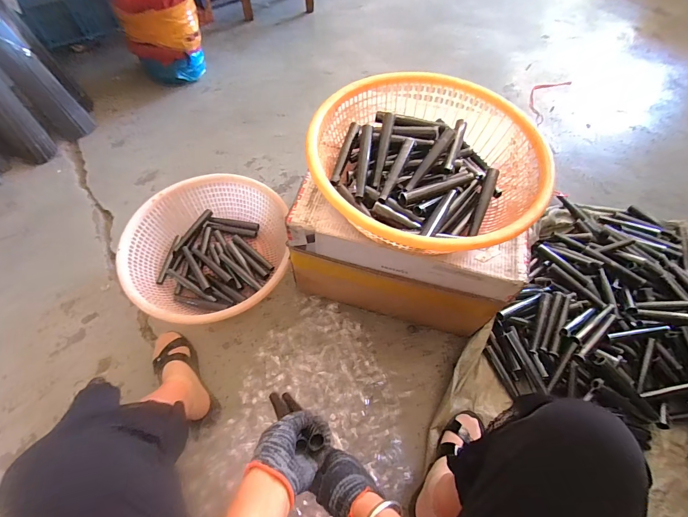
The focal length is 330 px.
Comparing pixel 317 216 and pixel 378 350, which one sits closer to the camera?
pixel 317 216

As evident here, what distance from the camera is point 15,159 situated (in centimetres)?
101.0

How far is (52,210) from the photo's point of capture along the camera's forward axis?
951 mm

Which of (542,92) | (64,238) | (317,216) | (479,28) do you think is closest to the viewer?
(317,216)

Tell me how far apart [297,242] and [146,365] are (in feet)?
1.59

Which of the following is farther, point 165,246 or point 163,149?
point 163,149

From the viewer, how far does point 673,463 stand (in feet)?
2.31

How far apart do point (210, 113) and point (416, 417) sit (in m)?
1.16

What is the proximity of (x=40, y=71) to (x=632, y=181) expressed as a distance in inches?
72.86

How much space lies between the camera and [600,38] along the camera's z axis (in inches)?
56.50

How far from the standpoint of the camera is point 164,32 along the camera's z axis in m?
1.03

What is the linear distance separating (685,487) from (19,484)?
1.09 m

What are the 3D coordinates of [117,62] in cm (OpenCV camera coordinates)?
(-90.7, -78.6, 131.4)

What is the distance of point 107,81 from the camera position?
4.068 ft

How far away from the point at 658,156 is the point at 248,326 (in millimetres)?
1397

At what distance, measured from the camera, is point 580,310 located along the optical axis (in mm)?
807

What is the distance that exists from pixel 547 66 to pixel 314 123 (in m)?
1.24

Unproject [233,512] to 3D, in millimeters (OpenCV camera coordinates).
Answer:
(-110, 253, 330)

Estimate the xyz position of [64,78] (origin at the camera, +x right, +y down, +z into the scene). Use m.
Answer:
(-0.909, -0.582, 1.063)

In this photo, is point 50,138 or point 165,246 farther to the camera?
point 50,138

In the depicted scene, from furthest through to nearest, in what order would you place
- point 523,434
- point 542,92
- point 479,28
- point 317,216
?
point 479,28 → point 542,92 → point 317,216 → point 523,434

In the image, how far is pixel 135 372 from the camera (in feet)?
2.53

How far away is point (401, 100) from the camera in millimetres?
688
